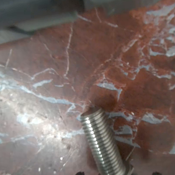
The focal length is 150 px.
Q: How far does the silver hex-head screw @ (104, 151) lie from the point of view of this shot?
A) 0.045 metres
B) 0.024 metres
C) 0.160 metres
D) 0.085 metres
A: D)
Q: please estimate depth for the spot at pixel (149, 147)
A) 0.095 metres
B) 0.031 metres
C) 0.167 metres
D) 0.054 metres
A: A)
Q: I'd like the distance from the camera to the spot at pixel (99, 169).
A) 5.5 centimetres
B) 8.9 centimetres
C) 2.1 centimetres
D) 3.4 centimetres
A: B)
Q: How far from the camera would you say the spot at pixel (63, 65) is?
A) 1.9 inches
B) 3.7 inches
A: B)
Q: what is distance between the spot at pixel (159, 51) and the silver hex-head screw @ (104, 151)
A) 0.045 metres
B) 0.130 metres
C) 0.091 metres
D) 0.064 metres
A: D)
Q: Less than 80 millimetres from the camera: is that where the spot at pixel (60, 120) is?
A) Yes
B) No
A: B)
